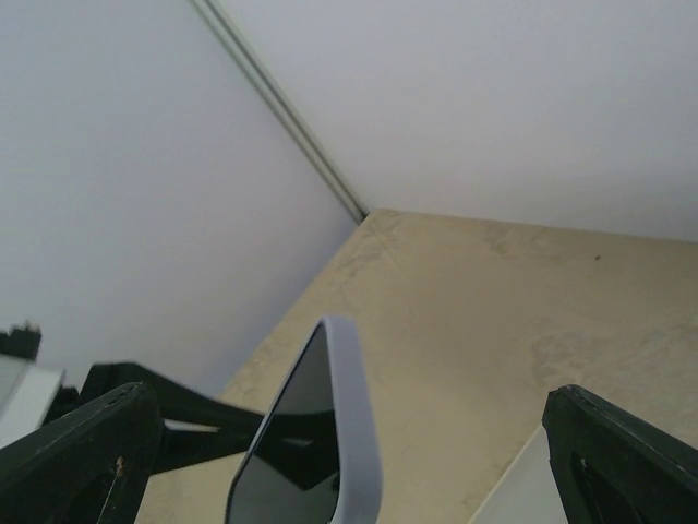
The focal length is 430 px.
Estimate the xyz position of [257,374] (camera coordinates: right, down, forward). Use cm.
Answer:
(-15.4, 19.4, 71.9)

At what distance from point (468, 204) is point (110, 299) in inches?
22.68

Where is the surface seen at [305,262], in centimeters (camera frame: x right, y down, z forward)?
(-8.7, 0.6, 85.9)

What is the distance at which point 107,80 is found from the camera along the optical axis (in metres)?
0.610

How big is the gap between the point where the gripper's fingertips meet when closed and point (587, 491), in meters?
0.048

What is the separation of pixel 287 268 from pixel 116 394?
75.8 centimetres

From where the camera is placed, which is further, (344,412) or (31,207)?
(31,207)

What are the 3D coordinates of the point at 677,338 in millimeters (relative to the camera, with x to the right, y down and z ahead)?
(310, 75, 398)

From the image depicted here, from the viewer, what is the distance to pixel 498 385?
1.529ft

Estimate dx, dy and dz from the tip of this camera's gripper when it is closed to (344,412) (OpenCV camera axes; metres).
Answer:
(-0.002, 0.010, 0.025)

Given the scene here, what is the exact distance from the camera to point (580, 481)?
8.1 centimetres

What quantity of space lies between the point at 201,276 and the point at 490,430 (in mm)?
524

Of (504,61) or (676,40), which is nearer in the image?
(676,40)

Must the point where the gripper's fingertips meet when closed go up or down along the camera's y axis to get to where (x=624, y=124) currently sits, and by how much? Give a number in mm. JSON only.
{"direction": "up", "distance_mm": 161}

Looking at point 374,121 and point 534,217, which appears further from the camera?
point 374,121

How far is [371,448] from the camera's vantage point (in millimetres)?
114

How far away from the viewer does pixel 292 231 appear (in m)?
0.831

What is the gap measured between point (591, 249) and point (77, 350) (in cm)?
73.9

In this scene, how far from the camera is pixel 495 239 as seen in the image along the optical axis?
62.1cm

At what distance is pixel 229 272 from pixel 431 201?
0.377 m

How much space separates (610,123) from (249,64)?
552 mm

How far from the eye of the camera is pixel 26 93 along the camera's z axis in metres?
0.560

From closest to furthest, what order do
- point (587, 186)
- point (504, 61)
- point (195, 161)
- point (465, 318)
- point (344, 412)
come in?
point (344, 412) → point (504, 61) → point (587, 186) → point (465, 318) → point (195, 161)

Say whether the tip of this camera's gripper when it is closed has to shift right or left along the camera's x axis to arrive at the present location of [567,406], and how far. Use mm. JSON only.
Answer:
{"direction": "right", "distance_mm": 43}

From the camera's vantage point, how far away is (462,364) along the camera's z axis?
511 mm

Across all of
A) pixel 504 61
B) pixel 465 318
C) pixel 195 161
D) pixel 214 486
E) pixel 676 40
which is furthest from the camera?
pixel 195 161

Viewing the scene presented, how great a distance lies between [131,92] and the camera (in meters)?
0.630
